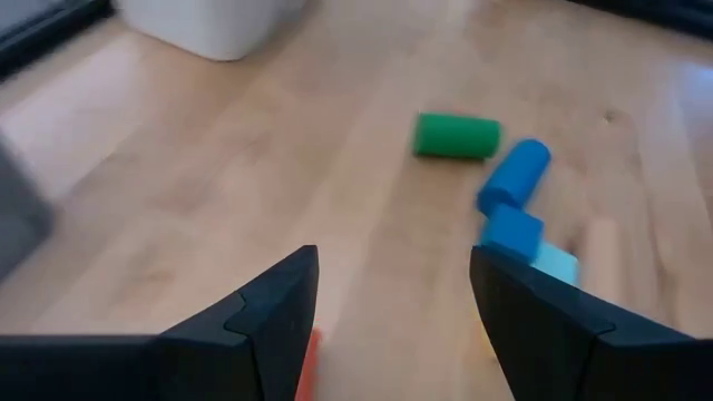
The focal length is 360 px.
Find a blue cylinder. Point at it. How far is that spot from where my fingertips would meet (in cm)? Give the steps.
Where the fingertips would meet: pixel (392, 267), depth: about 11.0 cm
Blue cylinder: pixel (510, 184), depth: about 23.5 cm
Ahead = object depth - fingertip depth = 23.5 - 11.0 = 12.5 cm
Right of the fingertips: about 8.9 cm
Down from the fingertips: about -3.2 cm
Straight-line distance = sqrt(ahead^2 + right^2 + down^2) = sqrt(12.5^2 + 8.9^2 + (-3.2)^2) = 15.7 cm
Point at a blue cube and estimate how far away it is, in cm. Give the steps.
Position in the image: (514, 228)
Edge pixels: (487, 222), (539, 243)
Apparent size = sqrt((539 - 487)^2 + (243 - 222)^2) = 56 px
True size: about 3.2 cm
Depth = focal length * true size / apparent size = 360 * 3.2 / 56 = 20.6 cm
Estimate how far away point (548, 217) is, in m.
0.260
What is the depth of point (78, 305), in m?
0.188
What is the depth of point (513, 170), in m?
0.244
